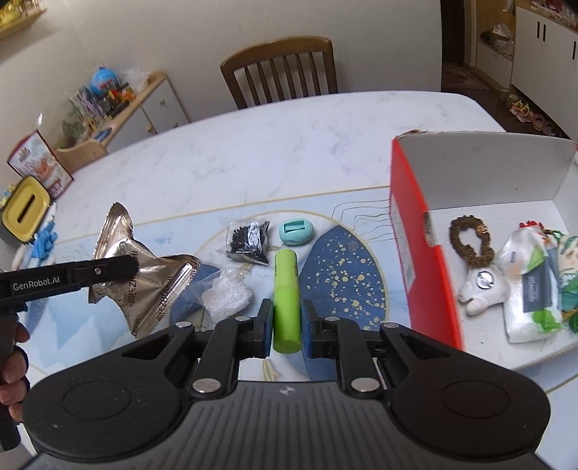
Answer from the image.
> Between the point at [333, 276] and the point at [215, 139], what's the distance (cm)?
37.6
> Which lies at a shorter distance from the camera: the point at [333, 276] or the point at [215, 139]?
point at [333, 276]
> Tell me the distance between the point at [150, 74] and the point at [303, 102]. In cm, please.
92.8
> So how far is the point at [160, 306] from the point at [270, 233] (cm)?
16.1
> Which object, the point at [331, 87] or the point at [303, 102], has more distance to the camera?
point at [331, 87]
